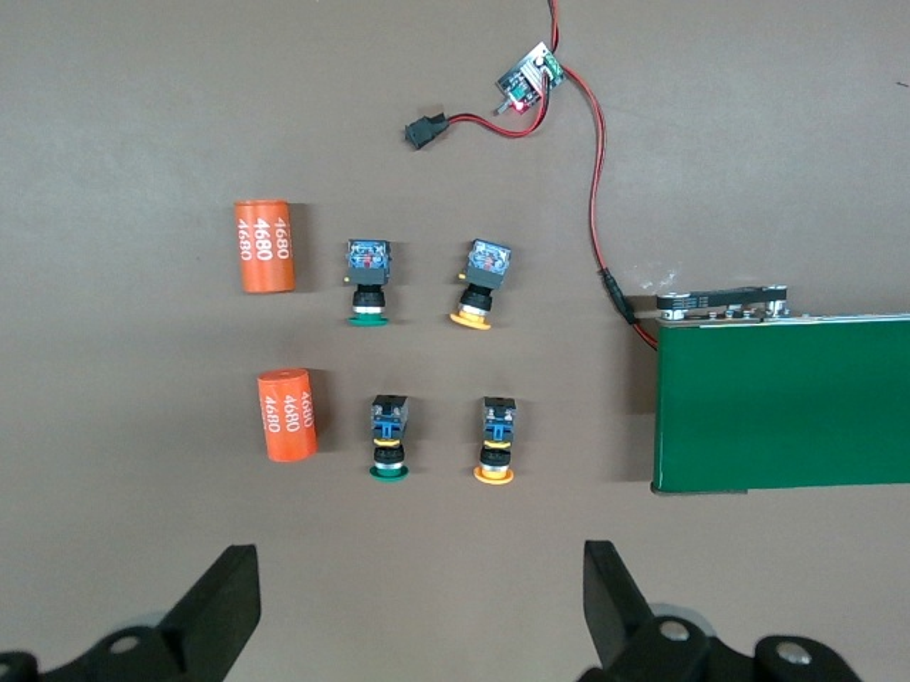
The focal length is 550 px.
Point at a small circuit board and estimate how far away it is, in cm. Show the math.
Position in the image: (519, 84)
Opposite edges: (498, 108), (554, 58)
Apparent size = √((554 - 498)² + (108 - 58)²) = 75 px
Real size ≈ 6.3 cm
Distance = focal length · real size / apparent size = 550 · 6.3 / 75 = 46.2 cm
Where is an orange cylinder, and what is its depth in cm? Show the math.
Position in the image: (263, 219)
Opposite edges: (261, 200), (268, 291)
Apparent size = √((268 - 261)² + (291 - 200)²) = 91 px
Real size ≈ 7.8 cm
Distance = focal length · real size / apparent size = 550 · 7.8 / 91 = 47.1 cm
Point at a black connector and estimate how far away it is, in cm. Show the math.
Position in the image: (424, 128)
Opposite edges: (408, 140), (444, 116)
Apparent size = √((444 - 408)² + (140 - 116)²) = 43 px
Real size ≈ 3.7 cm
Distance = focal length · real size / apparent size = 550 · 3.7 / 43 = 47.3 cm
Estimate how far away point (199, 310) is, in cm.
52.8
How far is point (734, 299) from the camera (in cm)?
47.1
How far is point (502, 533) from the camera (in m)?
0.573
